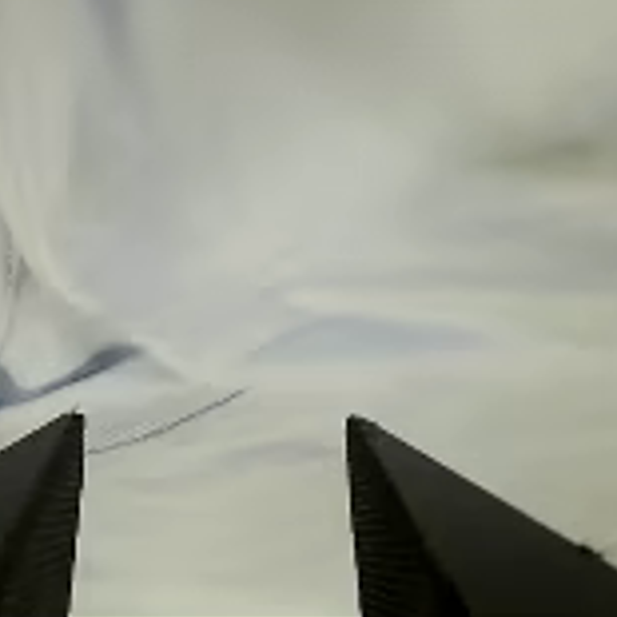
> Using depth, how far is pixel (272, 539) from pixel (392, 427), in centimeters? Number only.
6.2
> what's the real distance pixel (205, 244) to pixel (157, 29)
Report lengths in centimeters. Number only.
5.2
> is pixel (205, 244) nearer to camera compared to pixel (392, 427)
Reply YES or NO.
YES.
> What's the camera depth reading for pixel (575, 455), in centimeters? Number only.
28.0
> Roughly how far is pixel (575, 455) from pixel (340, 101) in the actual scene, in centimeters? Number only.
14.3
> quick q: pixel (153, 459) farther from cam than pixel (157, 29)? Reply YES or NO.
YES.
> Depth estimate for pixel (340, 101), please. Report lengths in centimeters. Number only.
18.6
